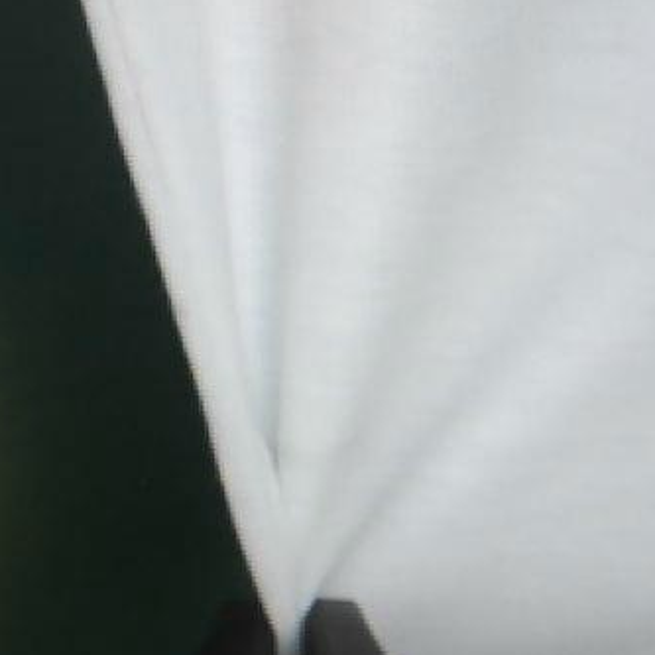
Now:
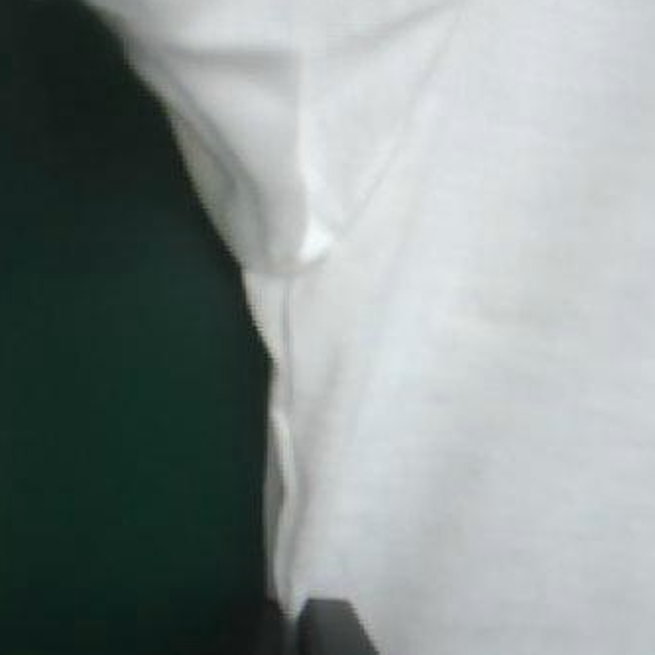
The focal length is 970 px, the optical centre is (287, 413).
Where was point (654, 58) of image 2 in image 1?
out of view
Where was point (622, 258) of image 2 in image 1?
out of view
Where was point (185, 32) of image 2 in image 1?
out of view
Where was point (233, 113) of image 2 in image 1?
out of view
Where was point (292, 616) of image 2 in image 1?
on the gripper
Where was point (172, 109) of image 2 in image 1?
out of view
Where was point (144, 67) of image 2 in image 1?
out of view
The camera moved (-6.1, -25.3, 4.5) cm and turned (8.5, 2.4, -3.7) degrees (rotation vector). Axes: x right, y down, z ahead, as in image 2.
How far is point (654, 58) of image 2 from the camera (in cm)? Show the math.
Same point in image 1: out of view, so can't triangulate
Estimated depth ≈ 12.3 cm
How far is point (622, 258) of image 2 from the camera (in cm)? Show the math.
Same point in image 1: out of view, so can't triangulate
Estimated depth ≈ 12.5 cm
